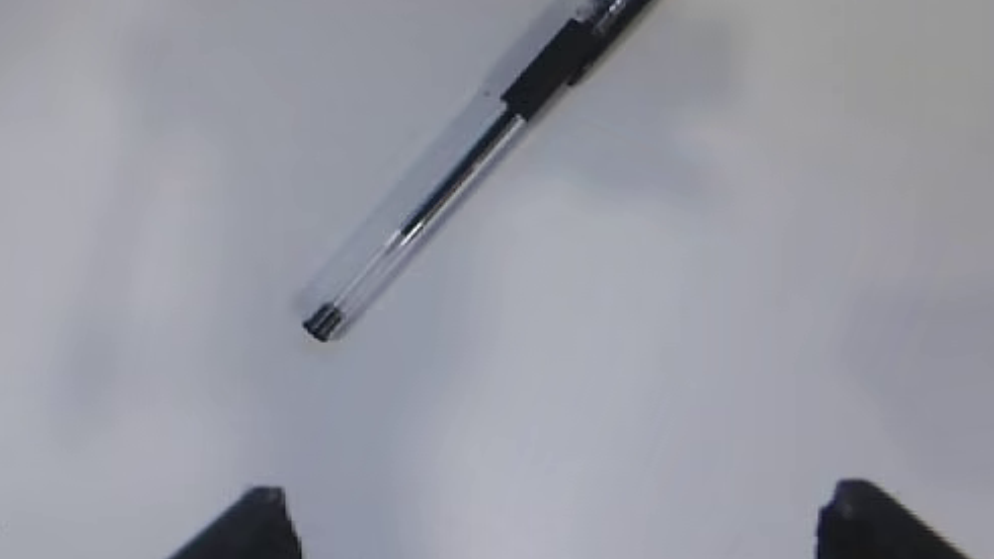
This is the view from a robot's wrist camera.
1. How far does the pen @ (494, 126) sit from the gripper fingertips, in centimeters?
17.0 centimeters
